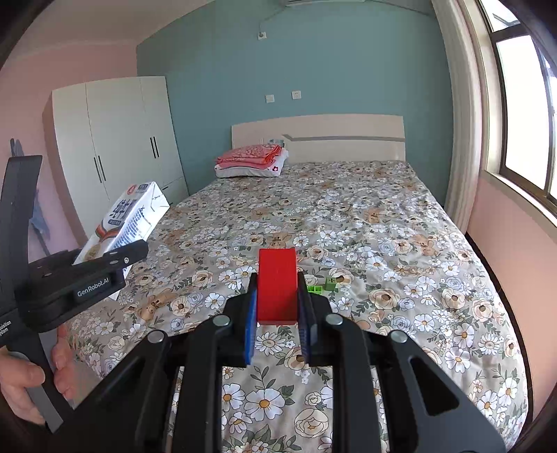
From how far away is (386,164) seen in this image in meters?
1.648

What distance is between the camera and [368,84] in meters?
1.520

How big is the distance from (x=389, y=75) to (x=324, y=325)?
221.7 cm

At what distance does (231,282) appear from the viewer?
2.185 feet

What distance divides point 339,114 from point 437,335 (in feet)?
6.379

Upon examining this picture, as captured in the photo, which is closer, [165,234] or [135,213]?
[135,213]

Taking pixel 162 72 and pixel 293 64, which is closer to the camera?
pixel 293 64

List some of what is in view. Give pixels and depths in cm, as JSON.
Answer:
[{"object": "red block", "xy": [277, 284], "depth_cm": 10.5}, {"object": "floral bedspread", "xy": [383, 244], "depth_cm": 74.7}]

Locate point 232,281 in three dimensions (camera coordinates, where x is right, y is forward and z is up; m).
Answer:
(-0.140, 0.669, -0.171)

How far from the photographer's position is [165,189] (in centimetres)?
237.6

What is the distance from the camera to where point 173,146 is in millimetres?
2415

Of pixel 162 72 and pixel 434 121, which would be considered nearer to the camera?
pixel 434 121

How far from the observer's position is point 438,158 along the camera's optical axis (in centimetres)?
155.4

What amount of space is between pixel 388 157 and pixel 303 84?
3.533 ft

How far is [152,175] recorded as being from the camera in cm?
216.6

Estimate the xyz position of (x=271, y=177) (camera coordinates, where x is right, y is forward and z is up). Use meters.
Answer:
(-0.040, 1.791, 0.430)

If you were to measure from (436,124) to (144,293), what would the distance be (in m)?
2.479

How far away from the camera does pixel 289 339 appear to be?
1.541ft
